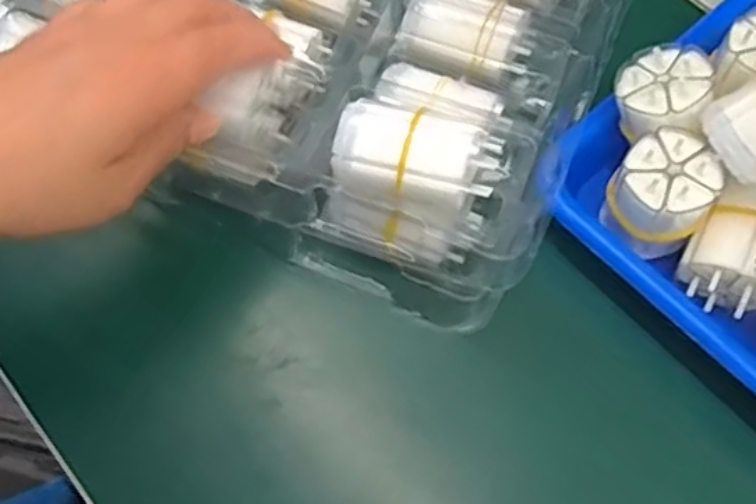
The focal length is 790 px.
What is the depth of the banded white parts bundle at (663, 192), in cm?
34.3
